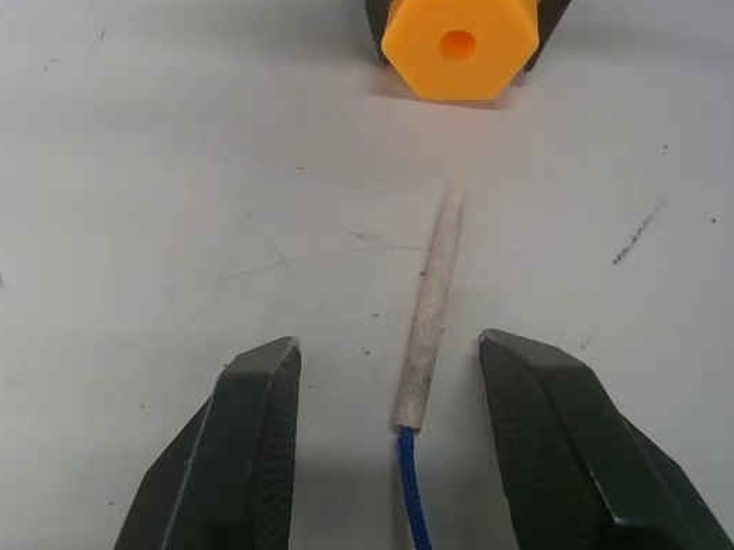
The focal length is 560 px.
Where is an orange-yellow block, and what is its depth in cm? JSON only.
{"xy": [461, 28], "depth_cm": 10.9}
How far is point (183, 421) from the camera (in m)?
0.100
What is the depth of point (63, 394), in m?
0.102
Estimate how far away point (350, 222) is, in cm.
11.6
